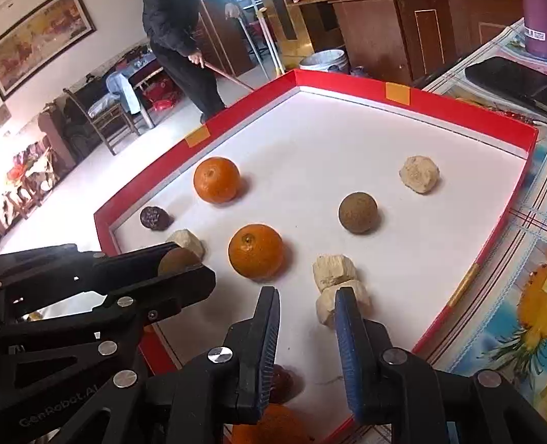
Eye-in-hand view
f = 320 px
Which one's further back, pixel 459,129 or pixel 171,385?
pixel 459,129
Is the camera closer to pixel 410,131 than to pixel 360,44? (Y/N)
Y
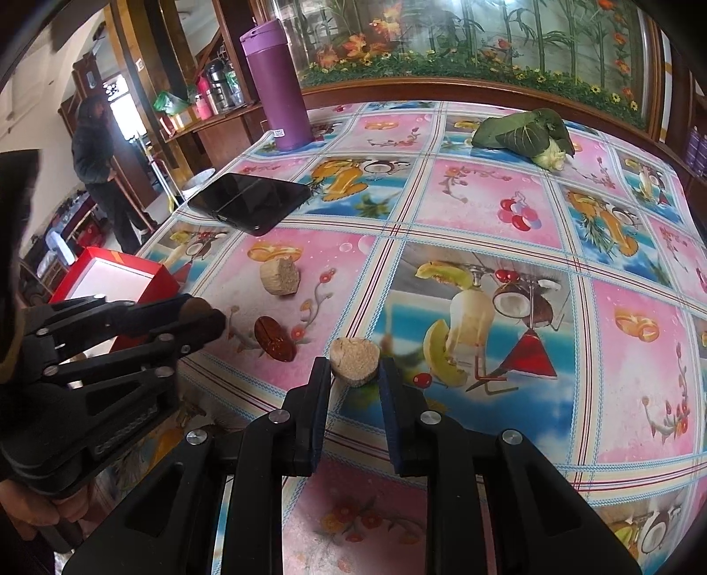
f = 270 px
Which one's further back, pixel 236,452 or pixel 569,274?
pixel 569,274
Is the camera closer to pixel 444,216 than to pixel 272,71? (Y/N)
Y
